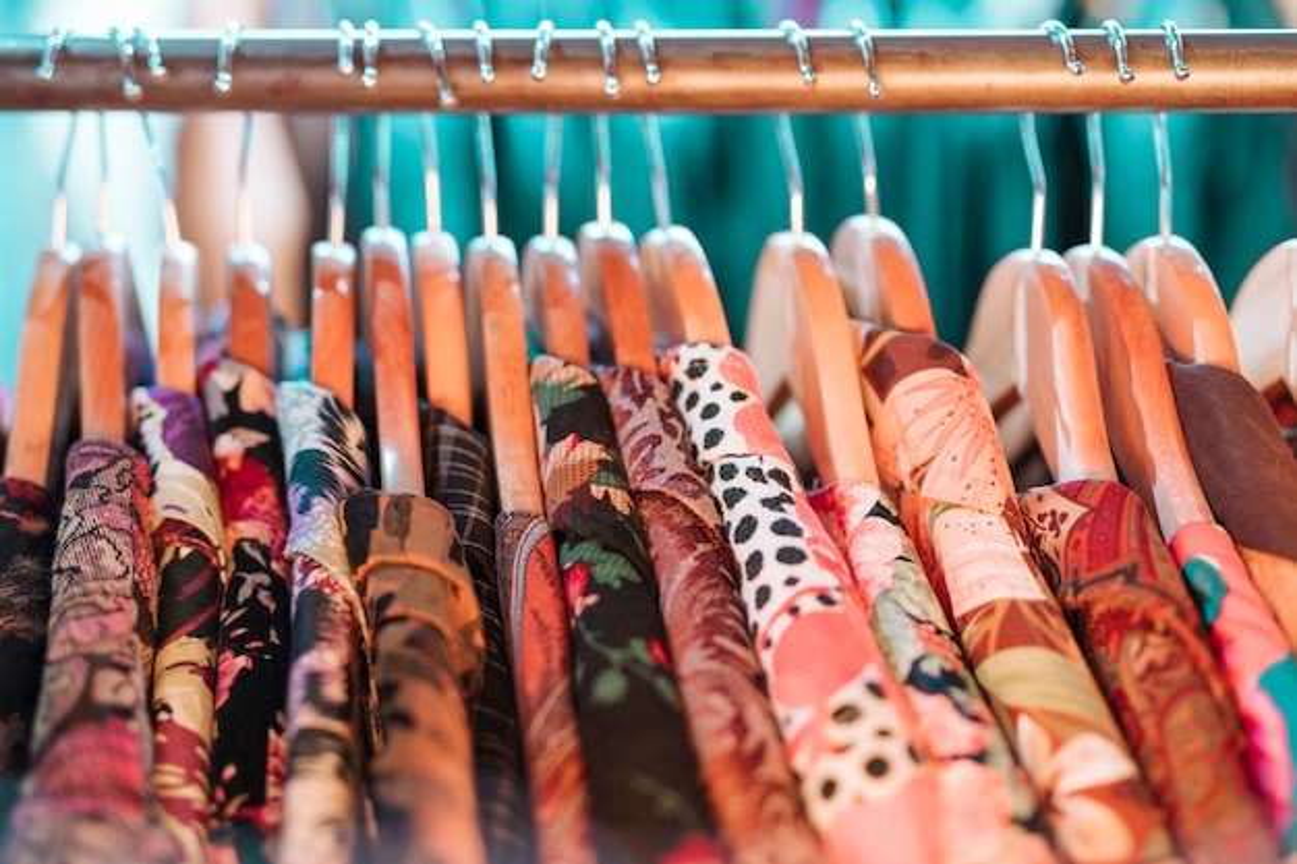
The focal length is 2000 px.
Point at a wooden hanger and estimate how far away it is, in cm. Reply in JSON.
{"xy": [390, 334], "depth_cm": 70.2}
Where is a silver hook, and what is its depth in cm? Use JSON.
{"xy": [865, 121], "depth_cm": 77.7}
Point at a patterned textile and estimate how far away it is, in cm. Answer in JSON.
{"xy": [249, 610], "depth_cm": 63.1}
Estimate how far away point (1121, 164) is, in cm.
100.3
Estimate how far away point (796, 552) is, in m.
0.623
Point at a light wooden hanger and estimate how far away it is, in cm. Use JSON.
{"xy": [811, 328], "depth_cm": 69.6}
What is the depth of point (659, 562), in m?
0.633
